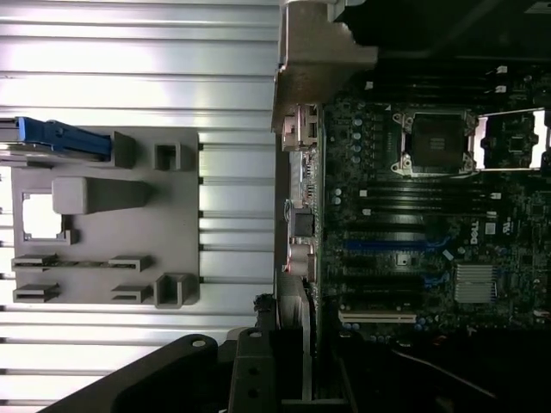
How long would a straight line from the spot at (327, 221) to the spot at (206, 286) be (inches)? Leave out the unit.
6.4

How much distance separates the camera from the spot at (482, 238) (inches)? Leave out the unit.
15.2

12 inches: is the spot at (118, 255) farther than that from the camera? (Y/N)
Y

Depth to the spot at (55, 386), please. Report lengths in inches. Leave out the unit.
16.4

